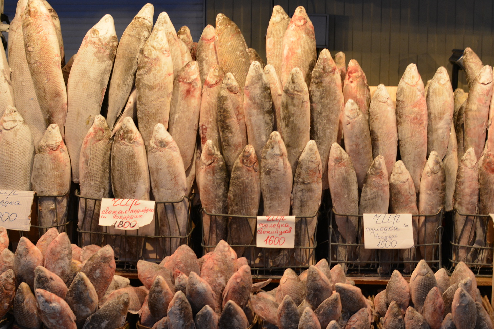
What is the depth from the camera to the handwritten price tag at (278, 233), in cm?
200.0
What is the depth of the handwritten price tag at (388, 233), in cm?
200.8
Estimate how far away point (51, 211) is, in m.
2.119
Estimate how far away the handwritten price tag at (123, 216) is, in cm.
201.2
